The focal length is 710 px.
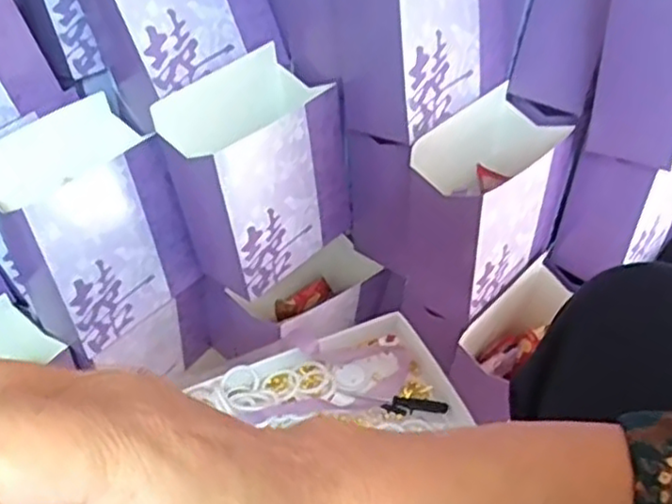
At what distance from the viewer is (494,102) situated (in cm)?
55.7

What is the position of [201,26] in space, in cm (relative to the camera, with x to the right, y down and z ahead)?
(-10.0, -16.8, 52.9)

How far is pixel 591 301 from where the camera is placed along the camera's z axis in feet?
1.39

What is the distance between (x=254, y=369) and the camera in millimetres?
578

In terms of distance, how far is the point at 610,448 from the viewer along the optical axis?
0.857 feet

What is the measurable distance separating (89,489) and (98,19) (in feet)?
1.52

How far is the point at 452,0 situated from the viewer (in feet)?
1.57

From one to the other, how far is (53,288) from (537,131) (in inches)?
15.59

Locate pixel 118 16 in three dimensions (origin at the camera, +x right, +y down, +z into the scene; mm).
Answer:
(-154, -167, 502)

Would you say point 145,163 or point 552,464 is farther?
point 145,163

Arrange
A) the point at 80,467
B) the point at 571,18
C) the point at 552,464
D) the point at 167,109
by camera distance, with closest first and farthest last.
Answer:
the point at 80,467, the point at 552,464, the point at 571,18, the point at 167,109

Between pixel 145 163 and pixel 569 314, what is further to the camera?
pixel 145 163

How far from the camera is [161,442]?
154mm

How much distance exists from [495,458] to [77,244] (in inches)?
16.05

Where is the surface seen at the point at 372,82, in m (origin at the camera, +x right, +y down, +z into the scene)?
(0.027, -0.126, 0.525)

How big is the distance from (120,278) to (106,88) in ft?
0.51

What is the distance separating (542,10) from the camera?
50.5 centimetres

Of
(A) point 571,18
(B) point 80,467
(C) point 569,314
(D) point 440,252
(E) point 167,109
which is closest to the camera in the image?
(B) point 80,467

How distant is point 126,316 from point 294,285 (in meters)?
0.18

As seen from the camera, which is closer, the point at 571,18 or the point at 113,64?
the point at 571,18

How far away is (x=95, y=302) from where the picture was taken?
583mm

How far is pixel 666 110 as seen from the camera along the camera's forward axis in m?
0.44

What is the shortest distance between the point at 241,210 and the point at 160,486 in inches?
16.50
